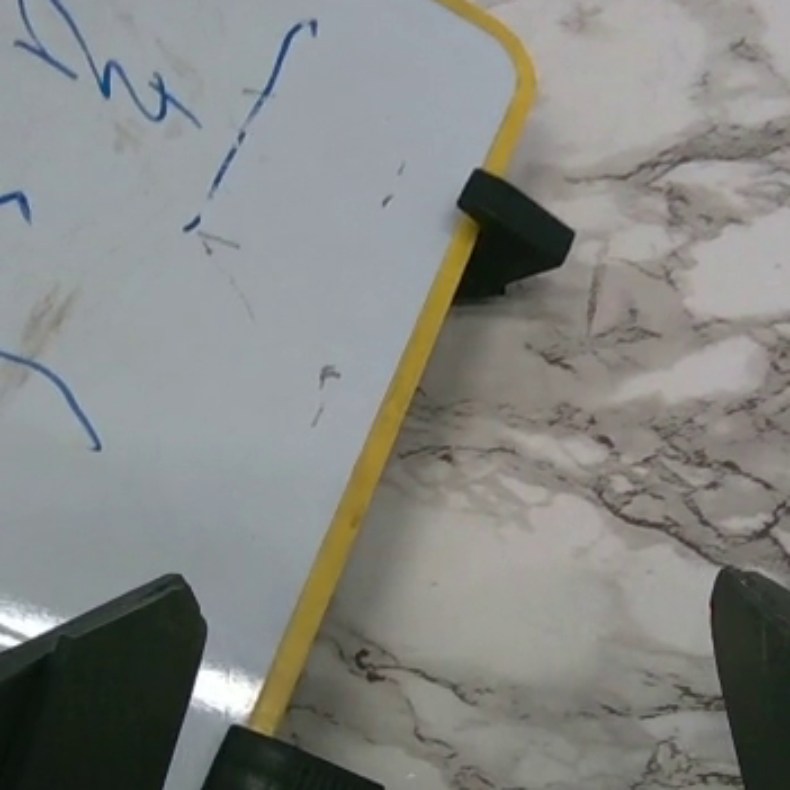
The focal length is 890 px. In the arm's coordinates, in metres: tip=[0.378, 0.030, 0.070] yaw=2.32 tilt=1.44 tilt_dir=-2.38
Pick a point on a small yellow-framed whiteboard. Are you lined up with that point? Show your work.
Small yellow-framed whiteboard: pixel (106, 313)
Spot straight below the gripper: (498, 696)
Offset right in the image ~ -0.073 m
Offset up in the image ~ 0.065 m
Image right, in the arm's axes = (cos(yaw), sin(yaw)) = (cos(2.32), sin(2.32)) = (-0.681, 0.732)
Image up, in the arm's axes = (-sin(yaw), cos(yaw)) = (-0.732, -0.681)
Move = offset right * image right + offset up * image up = -0.073 * (-0.681, 0.732) + 0.065 * (-0.732, -0.681) = (0.002, -0.098) m
Goal = tip + move = (0.378, 0.030) + (0.002, -0.098) = (0.380, -0.068) m
Distance to move = sqrt(0.002**2 + (-0.098)**2) = 0.098 m
Lined up (within 0.02 m)? 0.098 >= 0.02, so no
